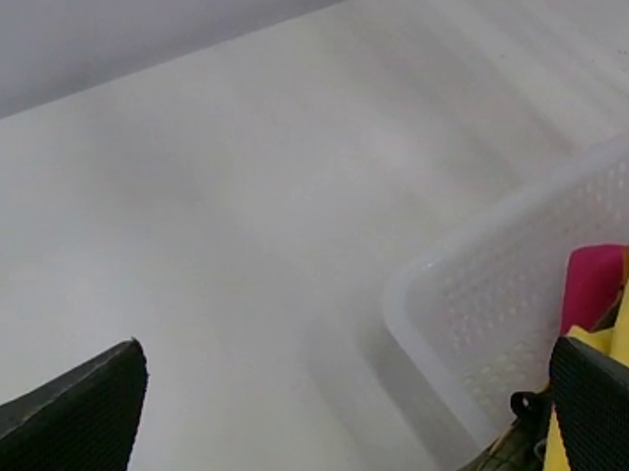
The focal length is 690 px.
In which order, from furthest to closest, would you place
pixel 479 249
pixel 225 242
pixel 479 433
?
pixel 225 242
pixel 479 249
pixel 479 433

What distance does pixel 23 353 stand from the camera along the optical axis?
52.5 centimetres

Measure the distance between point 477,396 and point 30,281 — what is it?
0.365 meters

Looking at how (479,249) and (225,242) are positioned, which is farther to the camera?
(225,242)

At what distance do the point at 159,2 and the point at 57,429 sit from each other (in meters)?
0.676

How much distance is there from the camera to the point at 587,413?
4.79 inches

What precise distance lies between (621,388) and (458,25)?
68.6 cm

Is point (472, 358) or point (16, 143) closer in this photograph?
point (472, 358)

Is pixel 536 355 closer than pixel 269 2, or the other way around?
pixel 536 355

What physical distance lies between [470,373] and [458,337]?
3.3cm

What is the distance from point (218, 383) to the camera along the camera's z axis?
1.611 ft

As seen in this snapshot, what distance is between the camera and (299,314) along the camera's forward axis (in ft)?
1.712

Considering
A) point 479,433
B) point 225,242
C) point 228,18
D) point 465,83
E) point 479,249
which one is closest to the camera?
point 479,433

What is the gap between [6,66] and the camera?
2.279ft

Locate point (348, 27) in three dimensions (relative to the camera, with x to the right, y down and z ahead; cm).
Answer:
(3.8, -22.3, 75.2)

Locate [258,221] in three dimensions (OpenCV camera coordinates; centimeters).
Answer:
(-4.6, -1.1, 58.6)

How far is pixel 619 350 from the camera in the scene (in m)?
0.284

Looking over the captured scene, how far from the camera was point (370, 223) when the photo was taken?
1.877 feet

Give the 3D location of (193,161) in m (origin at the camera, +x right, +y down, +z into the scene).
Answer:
(-0.109, -0.067, 0.640)

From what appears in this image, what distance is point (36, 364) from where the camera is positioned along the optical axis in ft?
1.701

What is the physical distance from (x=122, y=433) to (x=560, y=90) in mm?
615

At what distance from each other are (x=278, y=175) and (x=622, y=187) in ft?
0.939

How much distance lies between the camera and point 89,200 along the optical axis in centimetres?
62.1
